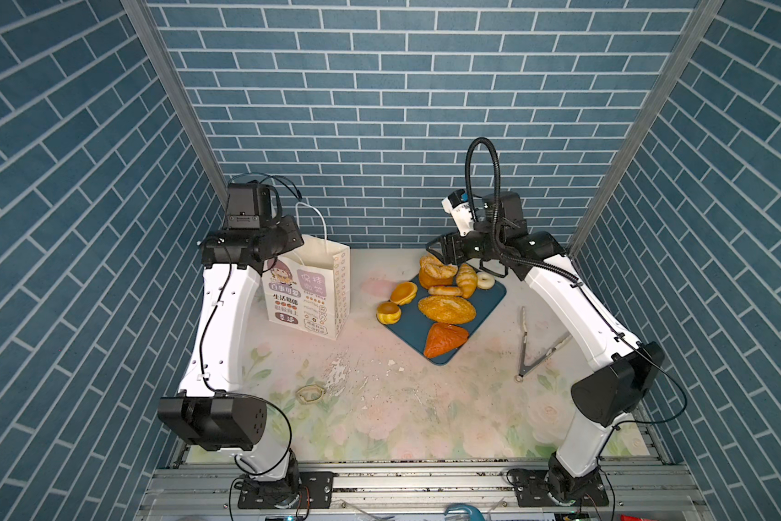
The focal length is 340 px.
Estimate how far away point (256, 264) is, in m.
0.508
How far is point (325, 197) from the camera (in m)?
1.118
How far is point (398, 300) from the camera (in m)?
1.049
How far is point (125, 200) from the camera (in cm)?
69.8
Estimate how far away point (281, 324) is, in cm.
100.1
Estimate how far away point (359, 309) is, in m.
1.088
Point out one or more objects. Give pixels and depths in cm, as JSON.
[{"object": "large oval seeded bread", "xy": [433, 309], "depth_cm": 101.9}]
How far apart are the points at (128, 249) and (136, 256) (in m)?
0.022
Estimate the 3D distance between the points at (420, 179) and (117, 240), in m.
0.775
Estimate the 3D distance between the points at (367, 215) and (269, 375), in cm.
60.3
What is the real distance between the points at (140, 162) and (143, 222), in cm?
12.9
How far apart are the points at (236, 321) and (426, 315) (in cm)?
65.3
